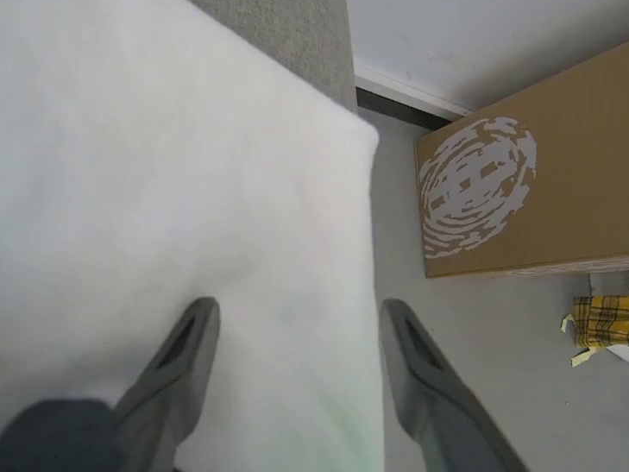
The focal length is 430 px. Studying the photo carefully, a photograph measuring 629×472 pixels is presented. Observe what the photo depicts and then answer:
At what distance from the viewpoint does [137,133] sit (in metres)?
0.124

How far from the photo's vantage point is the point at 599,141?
0.531 m

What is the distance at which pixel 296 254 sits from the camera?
15.3 centimetres

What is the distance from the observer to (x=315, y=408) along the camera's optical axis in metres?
0.140

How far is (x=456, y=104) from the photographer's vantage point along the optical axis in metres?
0.739

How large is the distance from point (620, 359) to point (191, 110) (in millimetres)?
1246

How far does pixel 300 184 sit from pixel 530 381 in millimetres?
843

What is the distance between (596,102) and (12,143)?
0.621 m

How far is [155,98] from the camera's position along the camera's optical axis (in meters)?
0.132

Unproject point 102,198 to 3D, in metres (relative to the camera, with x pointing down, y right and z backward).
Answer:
(-0.010, -0.057, -0.112)

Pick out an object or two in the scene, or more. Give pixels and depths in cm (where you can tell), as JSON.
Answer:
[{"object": "black sleeve", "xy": [35, 465]}, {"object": "garment", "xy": [53, 163], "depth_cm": 10.4}]

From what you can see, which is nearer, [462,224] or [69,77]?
[69,77]

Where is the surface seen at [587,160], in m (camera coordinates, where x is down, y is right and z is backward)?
(-0.095, 0.341, -0.542)

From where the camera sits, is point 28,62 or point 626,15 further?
point 626,15

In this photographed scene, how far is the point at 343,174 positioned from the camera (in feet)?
0.583

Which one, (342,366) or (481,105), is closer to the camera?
(342,366)

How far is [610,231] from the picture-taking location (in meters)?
0.520

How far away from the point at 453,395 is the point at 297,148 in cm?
11.7
